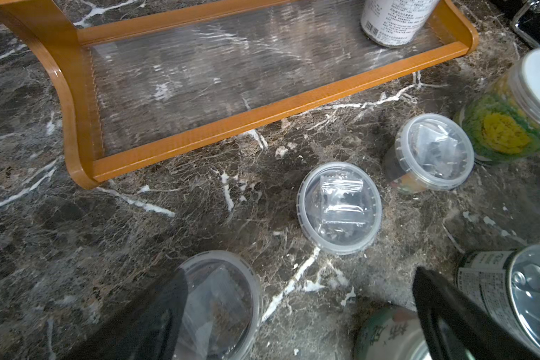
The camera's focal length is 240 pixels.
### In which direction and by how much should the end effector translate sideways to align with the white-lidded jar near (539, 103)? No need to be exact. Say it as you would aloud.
twenty-one centimetres to the right

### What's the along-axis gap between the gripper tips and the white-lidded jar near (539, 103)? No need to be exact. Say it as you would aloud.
fourteen centimetres

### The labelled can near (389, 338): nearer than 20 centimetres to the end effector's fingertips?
yes

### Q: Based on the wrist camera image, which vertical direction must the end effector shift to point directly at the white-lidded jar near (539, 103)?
up

